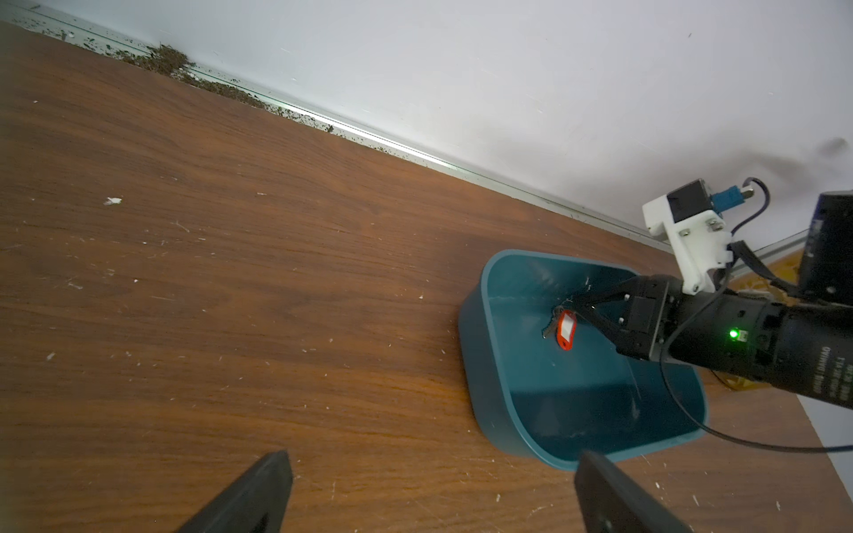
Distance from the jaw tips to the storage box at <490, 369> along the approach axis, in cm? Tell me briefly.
10.7 cm in the pointing direction.
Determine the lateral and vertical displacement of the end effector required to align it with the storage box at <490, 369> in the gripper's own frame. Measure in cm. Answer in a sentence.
Go 4.6 cm to the right and 6.0 cm down.
